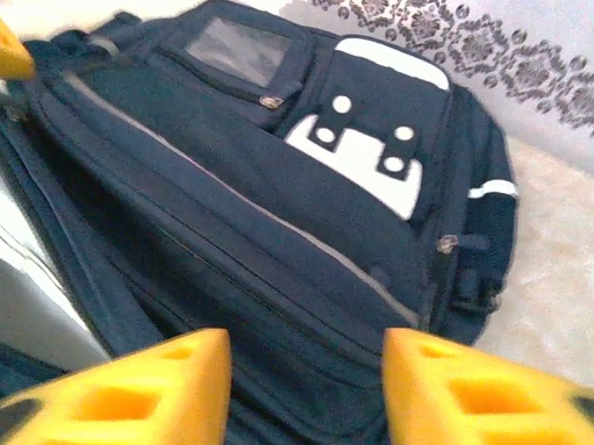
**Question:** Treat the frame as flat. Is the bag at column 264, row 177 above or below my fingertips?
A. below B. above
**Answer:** B.

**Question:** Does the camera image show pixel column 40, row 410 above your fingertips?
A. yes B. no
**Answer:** B.

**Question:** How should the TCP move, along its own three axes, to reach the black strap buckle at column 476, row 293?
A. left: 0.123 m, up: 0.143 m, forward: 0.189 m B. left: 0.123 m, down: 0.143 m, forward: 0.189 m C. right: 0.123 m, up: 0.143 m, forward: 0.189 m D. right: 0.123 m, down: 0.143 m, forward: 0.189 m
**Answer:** D.

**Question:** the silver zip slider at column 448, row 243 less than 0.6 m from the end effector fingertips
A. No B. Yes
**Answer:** B.

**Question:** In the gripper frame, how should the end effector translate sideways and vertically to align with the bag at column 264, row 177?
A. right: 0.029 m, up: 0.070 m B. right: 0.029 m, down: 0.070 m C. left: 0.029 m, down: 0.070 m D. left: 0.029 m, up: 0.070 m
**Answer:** C.

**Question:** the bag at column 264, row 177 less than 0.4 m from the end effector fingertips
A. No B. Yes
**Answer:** B.

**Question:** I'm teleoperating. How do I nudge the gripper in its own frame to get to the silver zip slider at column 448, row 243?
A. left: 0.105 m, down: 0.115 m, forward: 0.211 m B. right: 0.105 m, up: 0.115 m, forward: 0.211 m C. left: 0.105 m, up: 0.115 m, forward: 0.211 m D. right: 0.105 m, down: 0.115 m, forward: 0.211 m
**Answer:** D.

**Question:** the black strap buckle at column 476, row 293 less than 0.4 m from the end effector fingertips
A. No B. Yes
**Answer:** B.

